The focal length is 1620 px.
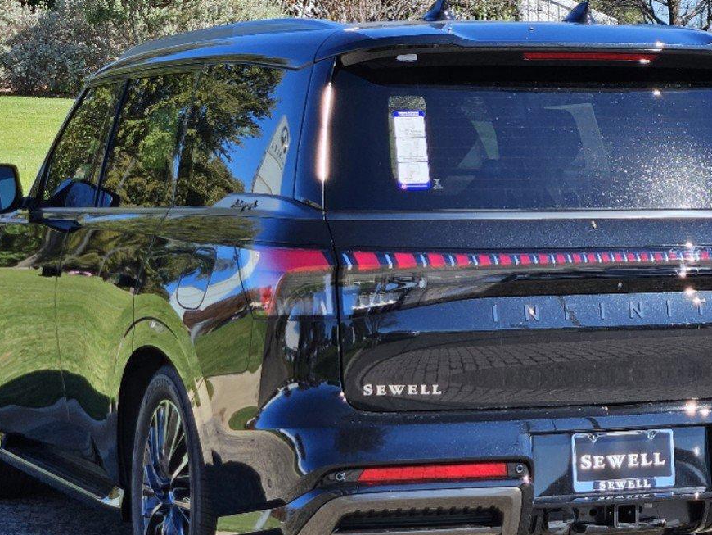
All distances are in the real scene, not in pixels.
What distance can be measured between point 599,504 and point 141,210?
6.66 ft

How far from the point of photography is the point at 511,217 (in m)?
4.77

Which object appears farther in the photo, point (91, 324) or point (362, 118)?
point (91, 324)

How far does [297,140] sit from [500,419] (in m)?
1.04

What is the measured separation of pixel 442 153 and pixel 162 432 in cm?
137

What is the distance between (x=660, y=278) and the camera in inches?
191

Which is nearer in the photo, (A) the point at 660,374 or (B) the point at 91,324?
(A) the point at 660,374

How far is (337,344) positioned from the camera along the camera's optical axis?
4589 millimetres

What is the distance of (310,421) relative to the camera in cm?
460

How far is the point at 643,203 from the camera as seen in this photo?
5015mm

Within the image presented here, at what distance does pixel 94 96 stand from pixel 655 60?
274cm

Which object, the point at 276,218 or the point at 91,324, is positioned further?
the point at 91,324

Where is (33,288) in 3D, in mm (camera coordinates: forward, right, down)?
(6684, -1326, 88)

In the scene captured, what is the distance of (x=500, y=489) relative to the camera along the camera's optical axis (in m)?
4.61

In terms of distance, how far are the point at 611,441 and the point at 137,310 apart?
171 centimetres

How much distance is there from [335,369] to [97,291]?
1607 millimetres

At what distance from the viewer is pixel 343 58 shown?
16.1ft

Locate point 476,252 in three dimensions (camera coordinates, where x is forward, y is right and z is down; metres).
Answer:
(4.66, 0.35, -0.04)

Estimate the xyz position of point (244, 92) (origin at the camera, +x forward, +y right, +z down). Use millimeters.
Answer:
(5377, -369, -576)

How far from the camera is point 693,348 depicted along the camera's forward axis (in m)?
4.88

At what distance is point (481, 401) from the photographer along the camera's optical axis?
4.68 metres
